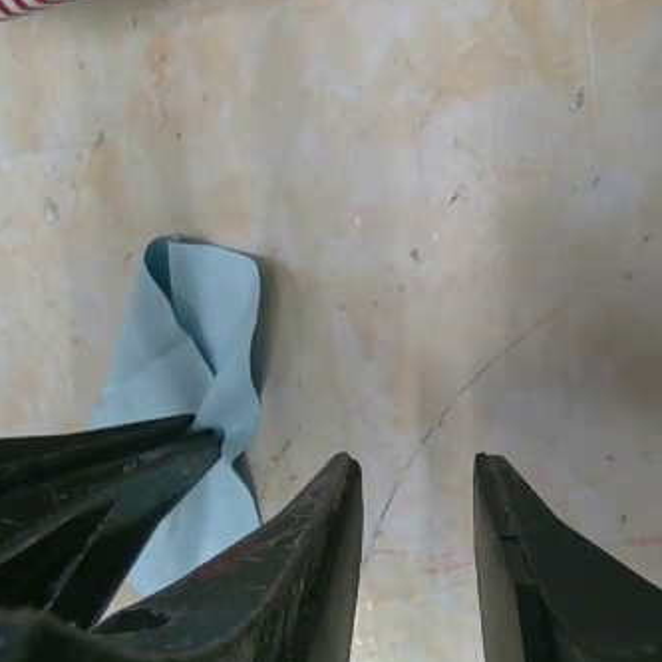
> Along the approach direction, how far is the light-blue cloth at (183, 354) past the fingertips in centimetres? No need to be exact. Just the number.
7
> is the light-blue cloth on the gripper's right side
no
